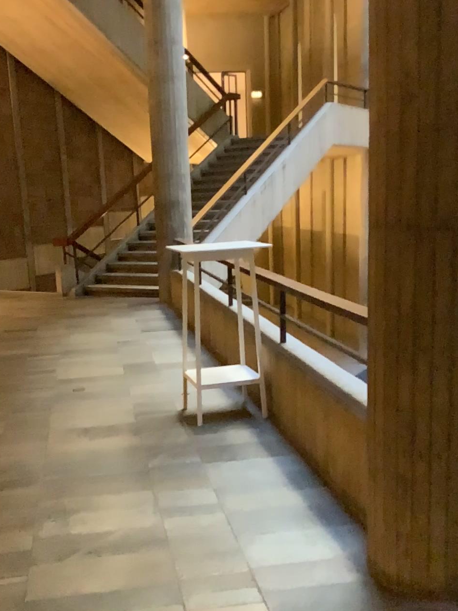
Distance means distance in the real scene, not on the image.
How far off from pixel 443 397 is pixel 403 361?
7.3 inches

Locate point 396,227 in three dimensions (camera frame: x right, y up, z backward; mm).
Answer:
(581, 266, -2695)

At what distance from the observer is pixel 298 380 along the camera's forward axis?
4.43 meters

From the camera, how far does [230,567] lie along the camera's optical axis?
3.09 m

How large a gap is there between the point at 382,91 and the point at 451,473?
137cm

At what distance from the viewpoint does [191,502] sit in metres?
3.77

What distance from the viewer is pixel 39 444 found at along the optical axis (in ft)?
15.3

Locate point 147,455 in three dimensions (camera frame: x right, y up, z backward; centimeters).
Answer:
(-48, -89, -446)

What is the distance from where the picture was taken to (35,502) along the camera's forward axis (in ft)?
12.5

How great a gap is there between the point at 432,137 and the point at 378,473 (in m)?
1.25

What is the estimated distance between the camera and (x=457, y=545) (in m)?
2.79

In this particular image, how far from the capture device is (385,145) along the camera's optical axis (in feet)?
8.88

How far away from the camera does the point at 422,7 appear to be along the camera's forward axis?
2568mm

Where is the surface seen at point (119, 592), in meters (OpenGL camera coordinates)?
(-0.43, -1.12, -2.91)

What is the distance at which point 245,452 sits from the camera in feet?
14.8
